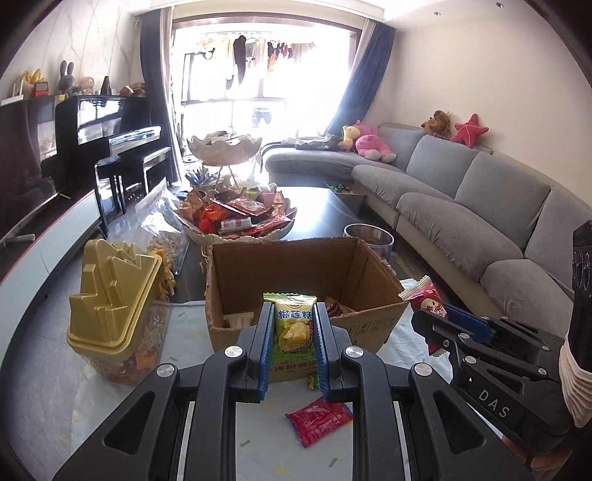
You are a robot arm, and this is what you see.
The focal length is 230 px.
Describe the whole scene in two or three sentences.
A black two-fingered gripper holds a small snack packet in front of an open cardboard box, while a second gripper on the right holds a red packet. Around the box are a clear container with a gold lid and a bowl heaped with packaged snacks. Behind them is a living room with a long sofa, soft toys, and a bright window with laundry hanging by it.

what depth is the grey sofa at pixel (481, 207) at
111.3 cm

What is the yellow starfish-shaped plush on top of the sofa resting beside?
The starfish plush is red, not yellow; it's beside a brown plush toy.

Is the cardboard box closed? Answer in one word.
No

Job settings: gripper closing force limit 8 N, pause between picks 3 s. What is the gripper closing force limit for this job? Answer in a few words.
8 N

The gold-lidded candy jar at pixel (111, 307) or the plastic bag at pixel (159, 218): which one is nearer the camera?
the gold-lidded candy jar

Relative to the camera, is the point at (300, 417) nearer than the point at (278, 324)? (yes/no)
no

